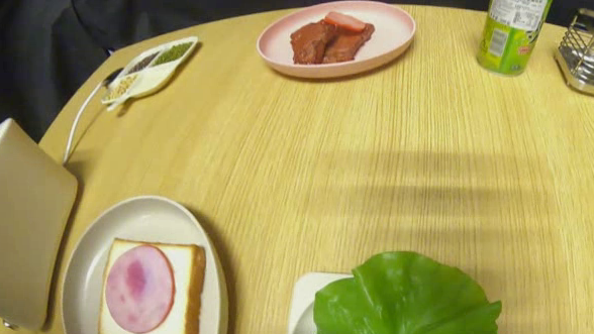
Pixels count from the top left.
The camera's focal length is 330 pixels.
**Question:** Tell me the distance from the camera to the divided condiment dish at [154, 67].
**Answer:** 19.9in.

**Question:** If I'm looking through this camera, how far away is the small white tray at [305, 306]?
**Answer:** 8.4in.

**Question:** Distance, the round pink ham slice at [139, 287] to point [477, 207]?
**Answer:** 11.4in.

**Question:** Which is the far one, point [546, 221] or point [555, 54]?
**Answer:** Point [555, 54].

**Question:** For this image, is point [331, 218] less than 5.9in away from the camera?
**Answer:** No.

